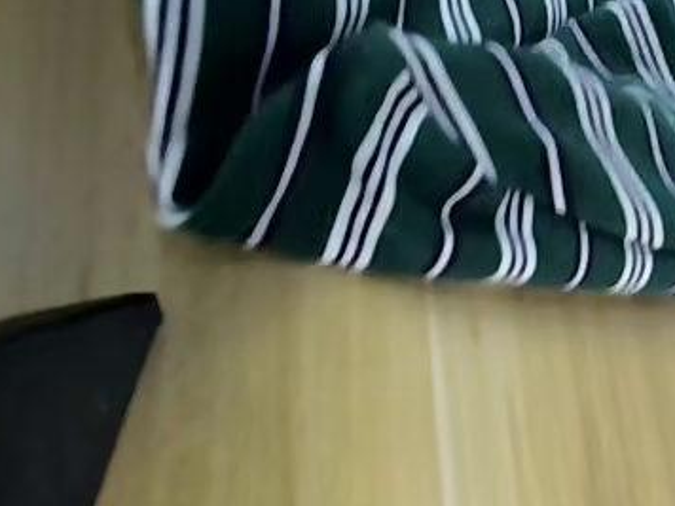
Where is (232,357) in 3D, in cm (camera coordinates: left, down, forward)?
(2.0, 2.0, 11.2)

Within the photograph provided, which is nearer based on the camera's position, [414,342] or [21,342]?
[21,342]

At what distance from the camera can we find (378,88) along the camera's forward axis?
0.117 meters

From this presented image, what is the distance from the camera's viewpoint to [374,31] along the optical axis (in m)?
0.122

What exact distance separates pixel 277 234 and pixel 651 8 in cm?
15.7

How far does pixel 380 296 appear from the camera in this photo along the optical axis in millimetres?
125

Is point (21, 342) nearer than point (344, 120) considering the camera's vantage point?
Yes

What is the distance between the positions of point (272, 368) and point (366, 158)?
0.152ft

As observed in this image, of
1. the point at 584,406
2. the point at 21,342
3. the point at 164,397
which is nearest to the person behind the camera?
the point at 21,342

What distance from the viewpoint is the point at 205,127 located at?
11.5cm

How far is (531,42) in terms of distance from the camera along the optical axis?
6.39 inches

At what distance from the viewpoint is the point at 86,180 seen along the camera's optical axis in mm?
111

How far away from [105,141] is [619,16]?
0.519ft

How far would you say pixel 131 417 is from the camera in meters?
0.104

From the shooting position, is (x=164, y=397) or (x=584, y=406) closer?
(x=164, y=397)

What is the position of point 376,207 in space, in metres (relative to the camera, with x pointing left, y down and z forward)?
(-0.008, -0.010, 0.121)

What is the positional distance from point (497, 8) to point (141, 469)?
14.3 centimetres

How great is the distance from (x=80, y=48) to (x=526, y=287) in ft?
0.365

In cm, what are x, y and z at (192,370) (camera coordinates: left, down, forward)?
(2.7, 2.2, 10.9)

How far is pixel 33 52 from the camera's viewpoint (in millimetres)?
114

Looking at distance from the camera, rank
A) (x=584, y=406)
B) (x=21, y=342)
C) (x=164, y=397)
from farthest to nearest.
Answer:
1. (x=584, y=406)
2. (x=164, y=397)
3. (x=21, y=342)

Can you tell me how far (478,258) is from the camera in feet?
0.430

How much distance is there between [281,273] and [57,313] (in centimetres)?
4.8
